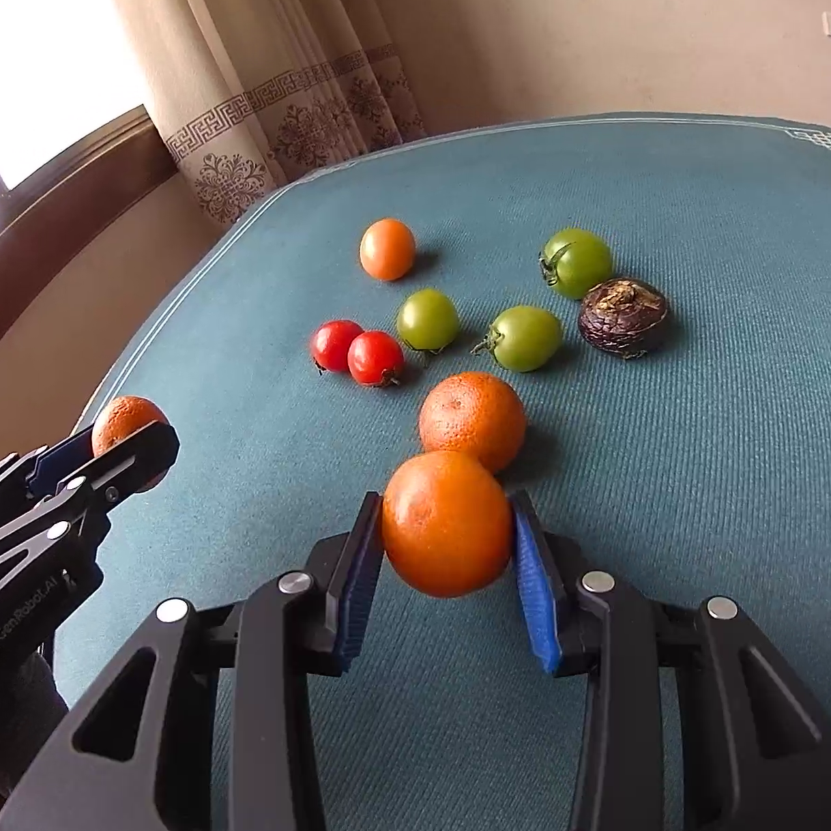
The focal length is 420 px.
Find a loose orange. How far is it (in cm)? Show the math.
Position in the image: (472, 419)
Opposite edges: (424, 401), (525, 435)
Size in pixels = sqrt((525 - 424)^2 + (435 - 401)^2) = 107 px
Physical size: about 3.8 cm
Distance from the camera = focal length * physical size / size in pixels = 420 * 3.8 / 107 = 14.9 cm
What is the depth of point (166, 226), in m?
0.56
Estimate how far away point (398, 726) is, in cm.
10.7
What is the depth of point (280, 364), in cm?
24.3
